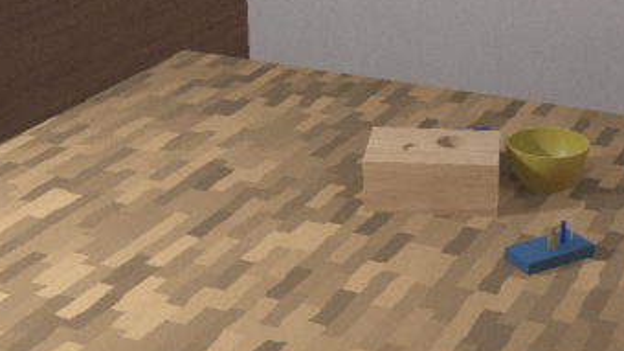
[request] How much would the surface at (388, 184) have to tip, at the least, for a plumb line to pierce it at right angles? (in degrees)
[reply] 90 deg
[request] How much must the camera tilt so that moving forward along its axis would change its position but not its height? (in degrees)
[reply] 24 deg
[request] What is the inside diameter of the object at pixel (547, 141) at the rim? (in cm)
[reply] 8 centimetres
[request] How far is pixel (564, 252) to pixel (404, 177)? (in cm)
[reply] 19 centimetres
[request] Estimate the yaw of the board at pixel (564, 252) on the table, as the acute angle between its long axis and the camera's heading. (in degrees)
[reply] 64 deg
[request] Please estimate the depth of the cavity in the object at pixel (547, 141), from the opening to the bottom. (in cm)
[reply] 5 centimetres
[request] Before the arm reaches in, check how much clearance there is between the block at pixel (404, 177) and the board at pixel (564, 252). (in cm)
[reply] 8 centimetres
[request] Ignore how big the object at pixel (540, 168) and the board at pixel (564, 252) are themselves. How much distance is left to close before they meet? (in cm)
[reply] 9 centimetres
